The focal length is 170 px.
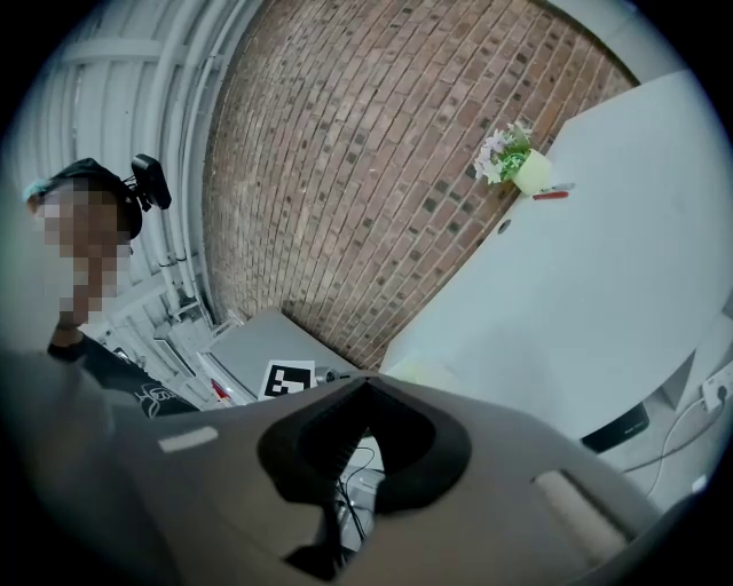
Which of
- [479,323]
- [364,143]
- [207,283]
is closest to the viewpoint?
[479,323]

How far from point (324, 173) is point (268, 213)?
1.345 feet

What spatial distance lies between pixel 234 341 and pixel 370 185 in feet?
3.275

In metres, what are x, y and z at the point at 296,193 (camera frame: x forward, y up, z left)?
(0.709, 0.451, 0.326)

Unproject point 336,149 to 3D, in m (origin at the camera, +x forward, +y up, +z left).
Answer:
(0.561, 0.555, 0.119)

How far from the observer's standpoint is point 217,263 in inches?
49.82

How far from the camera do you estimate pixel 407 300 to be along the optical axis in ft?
2.503

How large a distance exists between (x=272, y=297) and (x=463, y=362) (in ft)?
3.944

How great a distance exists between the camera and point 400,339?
77.1 cm

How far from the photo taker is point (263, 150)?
0.648 meters

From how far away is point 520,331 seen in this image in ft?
0.692

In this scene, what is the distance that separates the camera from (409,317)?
80.1cm

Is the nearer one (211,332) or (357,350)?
(357,350)

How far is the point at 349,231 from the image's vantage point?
71.0 cm

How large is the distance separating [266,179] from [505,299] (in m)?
1.072

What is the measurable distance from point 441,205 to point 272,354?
1050 millimetres

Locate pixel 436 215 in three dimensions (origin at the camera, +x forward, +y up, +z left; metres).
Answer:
(0.562, 0.268, -0.250)

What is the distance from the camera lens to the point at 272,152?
2.106 feet

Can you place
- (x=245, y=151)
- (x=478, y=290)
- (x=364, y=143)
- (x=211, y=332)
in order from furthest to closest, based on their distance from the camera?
(x=211, y=332)
(x=245, y=151)
(x=364, y=143)
(x=478, y=290)

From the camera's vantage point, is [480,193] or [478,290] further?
[480,193]

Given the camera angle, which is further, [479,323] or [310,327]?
[310,327]

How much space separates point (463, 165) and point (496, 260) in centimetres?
34.3

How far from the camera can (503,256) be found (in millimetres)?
361
